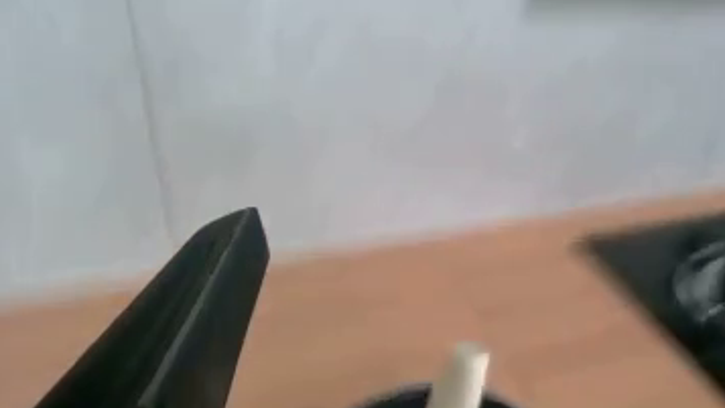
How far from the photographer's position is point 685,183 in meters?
1.076

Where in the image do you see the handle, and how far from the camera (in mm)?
[459,404], 265 mm

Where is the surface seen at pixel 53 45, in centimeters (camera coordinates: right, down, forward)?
(-28.7, -14.8, 68.2)

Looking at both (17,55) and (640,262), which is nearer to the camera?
(17,55)

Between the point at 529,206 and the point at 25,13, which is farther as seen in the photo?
the point at 529,206

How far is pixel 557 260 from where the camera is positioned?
87.9cm

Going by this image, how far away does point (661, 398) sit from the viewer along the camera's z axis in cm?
65.9

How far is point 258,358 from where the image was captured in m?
0.688

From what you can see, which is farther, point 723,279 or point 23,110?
point 723,279

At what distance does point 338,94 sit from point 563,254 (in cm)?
37.7

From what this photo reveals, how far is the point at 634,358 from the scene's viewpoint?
714mm

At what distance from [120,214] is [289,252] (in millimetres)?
197

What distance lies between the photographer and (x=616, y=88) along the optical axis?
0.915 metres

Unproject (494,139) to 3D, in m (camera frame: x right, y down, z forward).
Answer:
(0.182, -0.089, 0.895)

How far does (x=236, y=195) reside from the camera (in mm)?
813

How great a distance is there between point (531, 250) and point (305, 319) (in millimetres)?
338

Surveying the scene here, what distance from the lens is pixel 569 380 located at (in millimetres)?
679

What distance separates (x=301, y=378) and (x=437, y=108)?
0.377 metres
